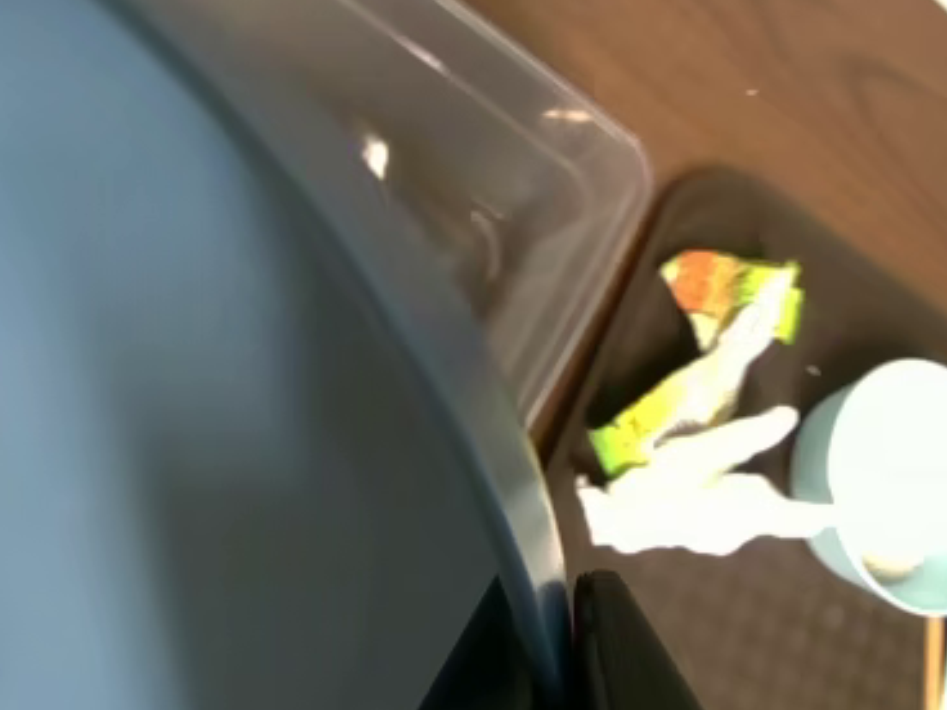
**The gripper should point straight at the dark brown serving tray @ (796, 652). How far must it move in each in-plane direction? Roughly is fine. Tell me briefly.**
The move is 11 centimeters right and 25 centimeters down.

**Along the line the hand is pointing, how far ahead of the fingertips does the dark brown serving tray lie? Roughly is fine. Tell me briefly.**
22 centimeters from the fingertips.

